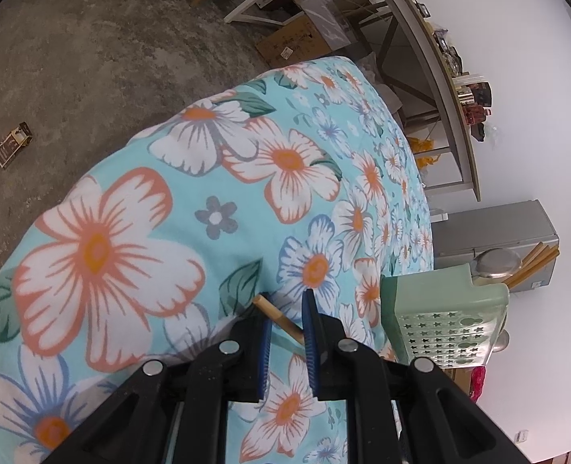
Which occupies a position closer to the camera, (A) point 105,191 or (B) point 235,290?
(A) point 105,191

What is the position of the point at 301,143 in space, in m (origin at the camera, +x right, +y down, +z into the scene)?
(0.010, -0.054, 0.143)

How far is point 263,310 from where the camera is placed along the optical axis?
0.10 metres

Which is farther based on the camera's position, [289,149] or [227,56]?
[227,56]

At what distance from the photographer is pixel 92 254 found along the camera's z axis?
60 mm

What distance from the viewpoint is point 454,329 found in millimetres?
200

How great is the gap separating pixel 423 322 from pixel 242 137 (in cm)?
23.4

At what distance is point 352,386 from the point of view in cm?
6.0

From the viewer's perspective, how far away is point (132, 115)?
1.649ft

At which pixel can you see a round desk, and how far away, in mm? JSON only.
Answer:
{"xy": [131, 251], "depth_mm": 69}

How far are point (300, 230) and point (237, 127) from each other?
0.207 ft

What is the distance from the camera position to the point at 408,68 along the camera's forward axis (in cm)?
132.3

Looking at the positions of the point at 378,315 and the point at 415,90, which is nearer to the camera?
the point at 378,315

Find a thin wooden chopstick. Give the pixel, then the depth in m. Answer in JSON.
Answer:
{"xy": [279, 318], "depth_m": 0.105}

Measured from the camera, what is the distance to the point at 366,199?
0.19 meters

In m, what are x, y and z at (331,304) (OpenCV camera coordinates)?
(0.028, 0.044, 0.145)

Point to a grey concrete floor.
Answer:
[82, 63]

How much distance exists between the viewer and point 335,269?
6.07 inches

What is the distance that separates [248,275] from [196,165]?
0.05m

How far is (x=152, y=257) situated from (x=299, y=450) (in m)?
0.14
